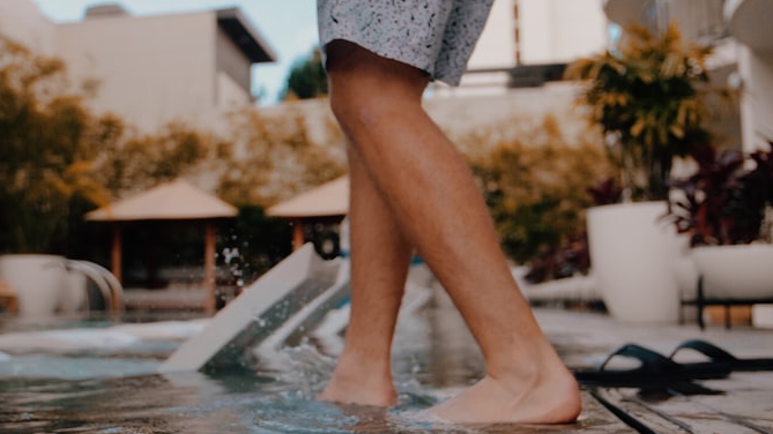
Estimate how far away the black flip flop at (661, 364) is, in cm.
138.9
